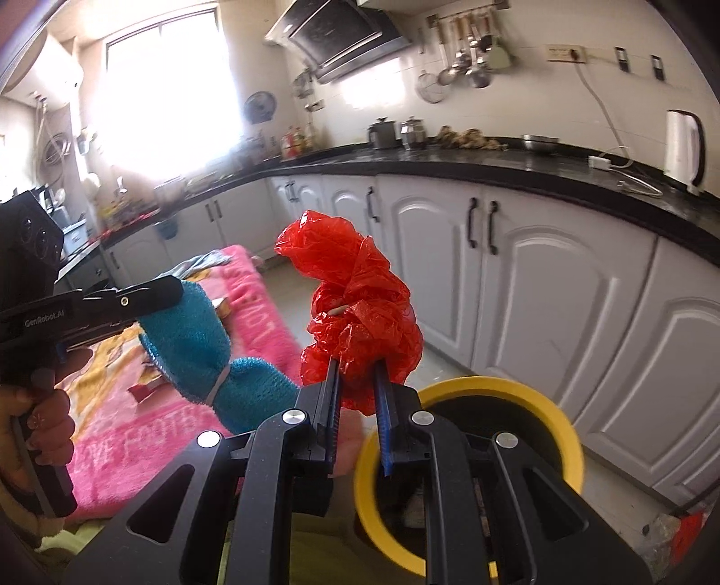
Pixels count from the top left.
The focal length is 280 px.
Query: Which object has the greater depth, pixel x=289, y=364 or pixel x=542, y=168?
Result: pixel x=542, y=168
Query: How far does the camera sit from pixel x=405, y=528, in centimeters? Just the number.
Result: 32.6
Query: How far is pixel x=462, y=145 from me, looking through this camera, in centimeters? Just the number.
Result: 88.0
Query: Of pixel x=173, y=235 and pixel x=238, y=128, which is a longer way from the camera?
Result: pixel x=238, y=128
Query: Pixel x=173, y=235 and pixel x=289, y=364: distance, in centimeters? Just the number.
Result: 164.3
Query: Straight-line distance, pixel x=190, y=132 to pixel x=238, y=128, in centimeters? Just the number.
Result: 42.8
Query: I want to know how far pixel x=190, y=132 is from the camera. In centimeters, please. Just the number.
Result: 165.4
Query: I need the actual distance from pixel x=542, y=168 to pixel x=405, y=528, not the on-screen one. In centimeters, please. Just the number.
Result: 71.3
